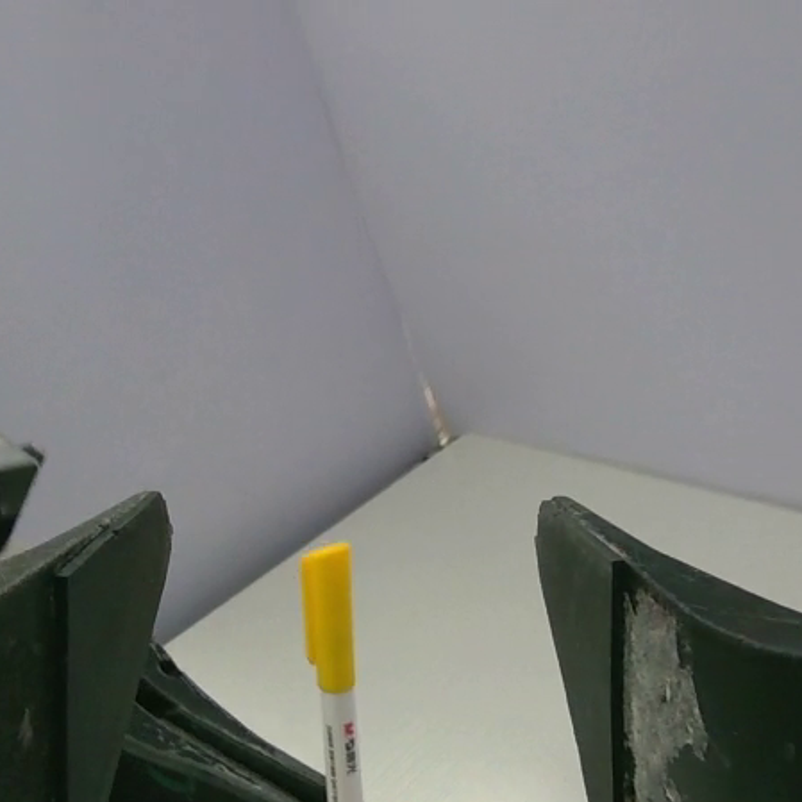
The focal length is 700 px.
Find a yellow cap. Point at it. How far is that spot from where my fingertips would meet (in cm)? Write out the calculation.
Where the fingertips would meet: at (365, 503), depth: about 14.9 cm
Yellow cap: at (327, 620), depth: about 19.9 cm
Forward = object depth - fingertip depth = 19.9 - 14.9 = 5.0 cm
Right of the fingertips: about -1.2 cm
Down from the fingertips: about 3.9 cm
Distance = sqrt(forward^2 + right^2 + down^2) = sqrt(5.0^2 + (-1.2)^2 + 3.9^2) = 6.5 cm
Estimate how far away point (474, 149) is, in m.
0.692
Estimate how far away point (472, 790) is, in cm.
48.3
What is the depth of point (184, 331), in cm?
77.1
